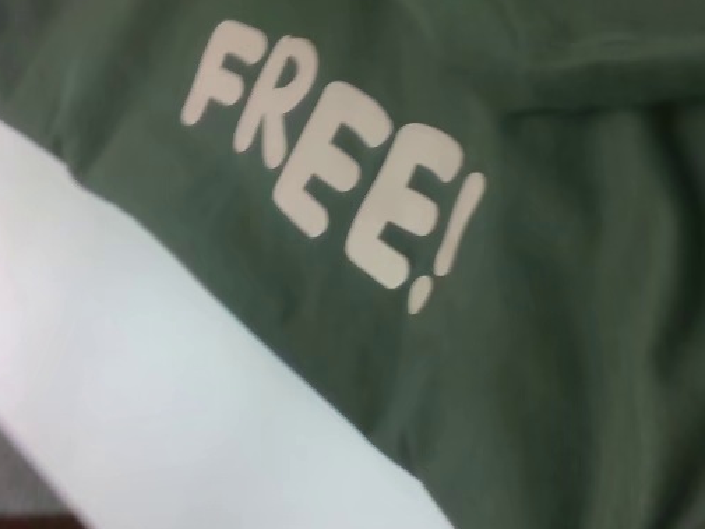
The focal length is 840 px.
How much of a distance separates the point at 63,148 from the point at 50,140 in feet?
0.045

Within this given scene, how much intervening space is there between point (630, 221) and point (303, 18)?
0.165 meters

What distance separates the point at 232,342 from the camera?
33.7cm

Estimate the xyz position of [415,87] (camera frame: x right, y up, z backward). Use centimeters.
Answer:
(2.2, 6.3, -30.0)

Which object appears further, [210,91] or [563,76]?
[210,91]

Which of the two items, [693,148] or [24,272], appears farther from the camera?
[24,272]

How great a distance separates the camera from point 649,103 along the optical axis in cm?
24.3

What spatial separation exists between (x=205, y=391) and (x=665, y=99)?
206mm

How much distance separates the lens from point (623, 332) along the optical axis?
0.233 metres

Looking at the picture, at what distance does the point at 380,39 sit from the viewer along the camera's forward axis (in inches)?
12.39

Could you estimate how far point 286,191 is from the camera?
13.04 inches

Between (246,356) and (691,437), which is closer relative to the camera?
(691,437)

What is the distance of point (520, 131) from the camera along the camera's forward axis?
0.882 ft

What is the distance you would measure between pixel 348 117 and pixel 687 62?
125 millimetres

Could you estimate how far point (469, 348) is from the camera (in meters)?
0.262

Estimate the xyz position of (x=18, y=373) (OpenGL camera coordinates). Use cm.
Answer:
(-16.8, -5.5, -43.5)

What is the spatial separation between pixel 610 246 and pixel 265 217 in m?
0.145

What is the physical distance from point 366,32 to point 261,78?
0.175ft

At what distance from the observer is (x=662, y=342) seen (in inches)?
8.83

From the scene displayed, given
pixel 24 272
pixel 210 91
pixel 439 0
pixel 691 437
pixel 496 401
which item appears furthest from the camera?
pixel 24 272

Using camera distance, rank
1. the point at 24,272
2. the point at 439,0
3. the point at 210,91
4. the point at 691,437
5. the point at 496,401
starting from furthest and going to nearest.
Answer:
the point at 24,272
the point at 210,91
the point at 439,0
the point at 496,401
the point at 691,437

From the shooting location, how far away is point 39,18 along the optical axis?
0.470 meters

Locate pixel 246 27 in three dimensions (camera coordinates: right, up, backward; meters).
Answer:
(-0.044, 0.100, -0.362)
